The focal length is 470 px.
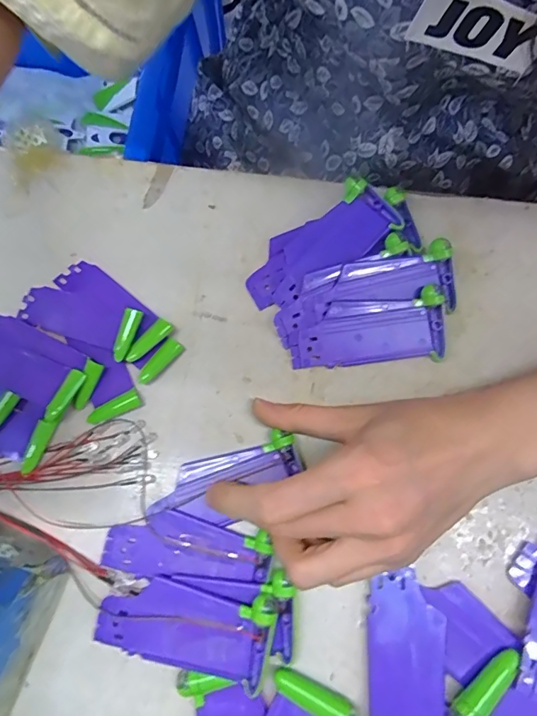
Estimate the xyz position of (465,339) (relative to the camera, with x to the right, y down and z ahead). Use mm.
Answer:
(118, -11, 278)

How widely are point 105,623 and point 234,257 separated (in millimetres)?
218

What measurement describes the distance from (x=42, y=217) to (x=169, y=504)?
0.20m

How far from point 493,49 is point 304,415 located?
205 millimetres

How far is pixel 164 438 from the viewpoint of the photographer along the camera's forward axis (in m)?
0.27

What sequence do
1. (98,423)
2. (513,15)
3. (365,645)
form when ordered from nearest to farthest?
(513,15) < (365,645) < (98,423)

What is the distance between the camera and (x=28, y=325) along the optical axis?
288 mm

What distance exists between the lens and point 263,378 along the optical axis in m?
0.28

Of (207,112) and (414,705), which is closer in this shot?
(414,705)

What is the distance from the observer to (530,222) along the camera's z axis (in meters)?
0.29

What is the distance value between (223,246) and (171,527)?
6.78 inches

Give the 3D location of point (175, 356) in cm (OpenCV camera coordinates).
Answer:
(-5.6, -0.1, 28.1)

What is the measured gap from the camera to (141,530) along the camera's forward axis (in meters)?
0.25

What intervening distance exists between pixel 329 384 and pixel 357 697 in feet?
0.52

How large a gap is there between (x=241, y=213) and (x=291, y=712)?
28.0cm

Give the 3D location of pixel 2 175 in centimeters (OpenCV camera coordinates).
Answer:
(-18.0, -12.4, 31.6)

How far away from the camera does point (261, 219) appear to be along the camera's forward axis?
0.30m

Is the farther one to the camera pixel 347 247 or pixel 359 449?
pixel 347 247

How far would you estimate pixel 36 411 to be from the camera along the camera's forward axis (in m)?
0.27

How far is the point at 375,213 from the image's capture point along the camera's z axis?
0.935 ft

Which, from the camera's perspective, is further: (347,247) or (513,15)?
(347,247)

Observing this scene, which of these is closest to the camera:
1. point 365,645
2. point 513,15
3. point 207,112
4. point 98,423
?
point 513,15

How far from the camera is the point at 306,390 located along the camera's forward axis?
0.903 ft
